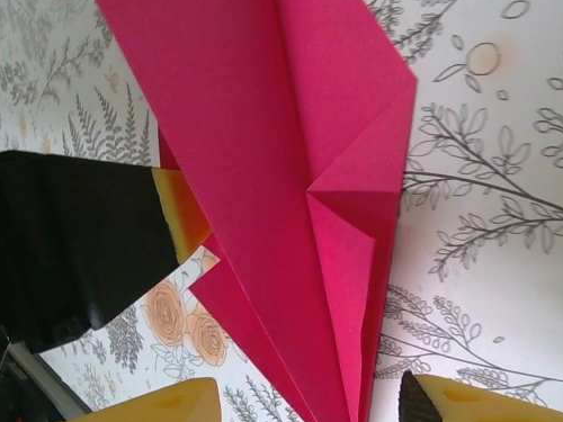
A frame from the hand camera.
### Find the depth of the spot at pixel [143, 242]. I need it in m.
0.152 m

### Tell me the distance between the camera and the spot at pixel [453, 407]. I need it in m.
0.070 m

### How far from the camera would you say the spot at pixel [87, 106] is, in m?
0.301 m

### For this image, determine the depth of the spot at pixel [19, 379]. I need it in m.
0.441 m

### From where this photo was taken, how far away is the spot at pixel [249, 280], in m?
0.142 m

